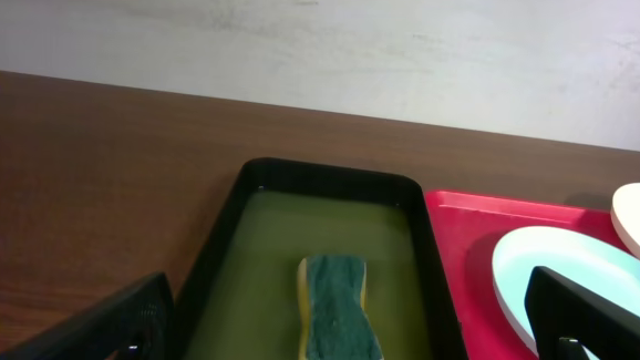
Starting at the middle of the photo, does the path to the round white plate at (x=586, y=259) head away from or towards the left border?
away from
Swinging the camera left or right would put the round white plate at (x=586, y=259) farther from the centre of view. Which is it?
left
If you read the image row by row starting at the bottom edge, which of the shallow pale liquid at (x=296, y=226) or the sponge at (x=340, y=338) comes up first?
the sponge
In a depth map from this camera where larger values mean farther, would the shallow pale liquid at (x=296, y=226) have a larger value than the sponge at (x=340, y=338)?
yes
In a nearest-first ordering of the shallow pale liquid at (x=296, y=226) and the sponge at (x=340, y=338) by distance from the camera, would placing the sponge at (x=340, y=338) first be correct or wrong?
correct
